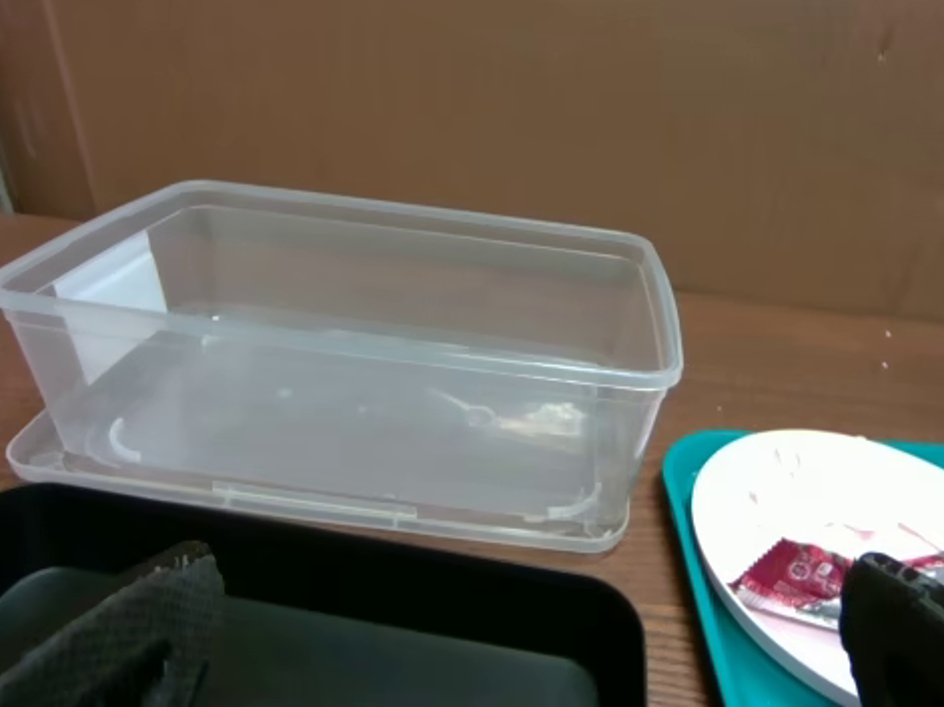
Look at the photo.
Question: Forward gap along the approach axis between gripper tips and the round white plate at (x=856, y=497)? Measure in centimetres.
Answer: Approximately 22.4 centimetres

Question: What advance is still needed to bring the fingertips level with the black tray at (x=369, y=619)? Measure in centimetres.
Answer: Approximately 12.6 centimetres

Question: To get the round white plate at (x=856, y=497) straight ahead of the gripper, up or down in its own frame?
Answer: Down

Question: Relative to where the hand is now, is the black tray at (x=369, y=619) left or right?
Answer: Left

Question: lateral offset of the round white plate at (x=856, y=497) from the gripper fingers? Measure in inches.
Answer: Right: 7.2 inches

